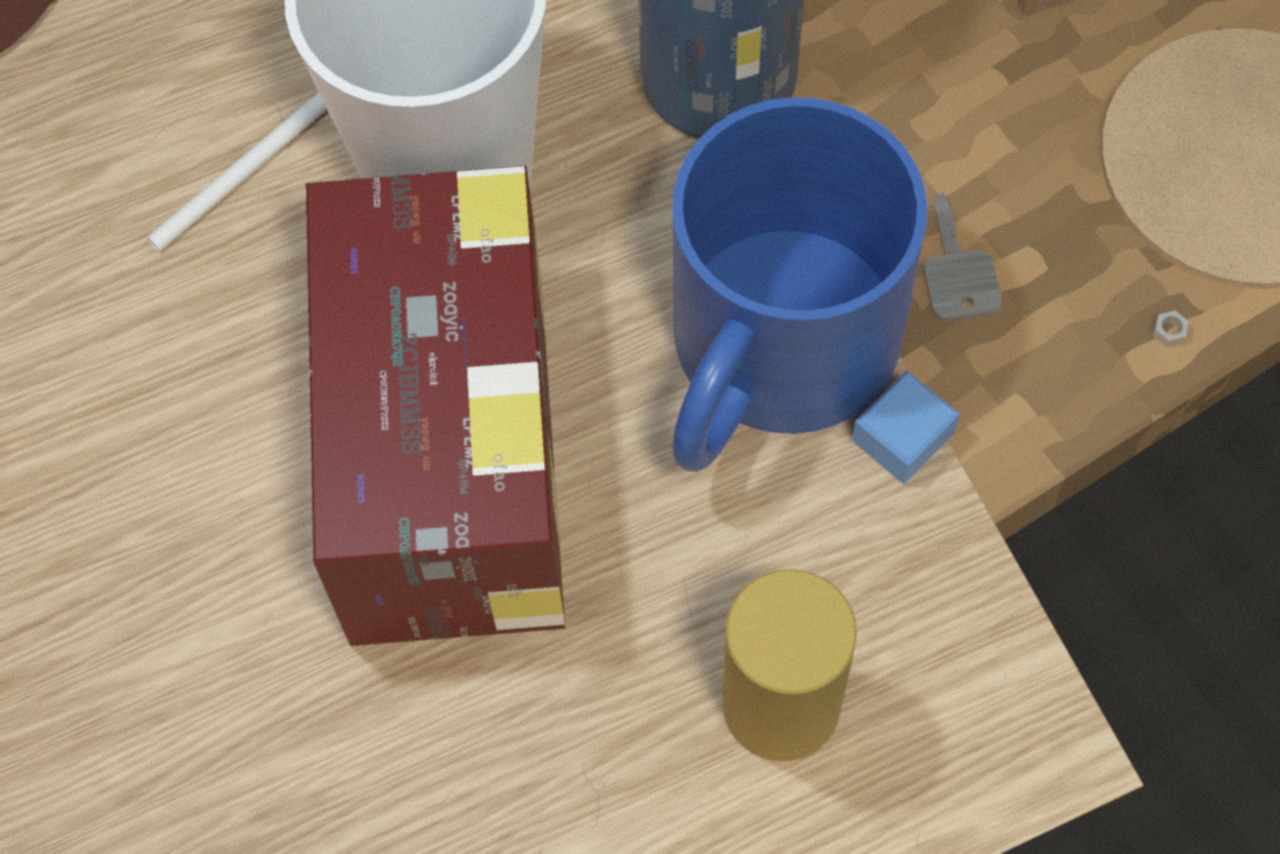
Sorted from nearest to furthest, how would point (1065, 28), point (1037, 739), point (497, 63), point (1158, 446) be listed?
point (1037, 739) < point (497, 63) < point (1065, 28) < point (1158, 446)

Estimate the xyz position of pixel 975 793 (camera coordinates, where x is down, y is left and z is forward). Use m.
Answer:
(0.108, -0.099, 0.648)

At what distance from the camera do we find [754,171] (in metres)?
0.683

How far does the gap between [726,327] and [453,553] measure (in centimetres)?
10.3

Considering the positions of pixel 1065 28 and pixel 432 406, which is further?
pixel 1065 28

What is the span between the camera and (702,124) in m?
0.729

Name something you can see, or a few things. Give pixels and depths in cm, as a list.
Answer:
- box [431, 407]: 62.1 cm
- key [959, 275]: 71.6 cm

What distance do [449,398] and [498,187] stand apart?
2.73 inches

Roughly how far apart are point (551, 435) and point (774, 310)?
9.8cm

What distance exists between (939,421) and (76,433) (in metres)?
0.272

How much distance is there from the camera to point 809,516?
0.685m

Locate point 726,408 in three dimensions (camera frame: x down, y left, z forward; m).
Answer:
(-0.006, -0.026, 0.674)

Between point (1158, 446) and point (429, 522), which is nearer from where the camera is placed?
point (429, 522)

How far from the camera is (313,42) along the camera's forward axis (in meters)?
0.655

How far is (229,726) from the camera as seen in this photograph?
0.661 m

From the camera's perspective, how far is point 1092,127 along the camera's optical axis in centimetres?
74.1

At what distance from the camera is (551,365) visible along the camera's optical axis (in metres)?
0.708

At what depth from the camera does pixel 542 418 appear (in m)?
0.619
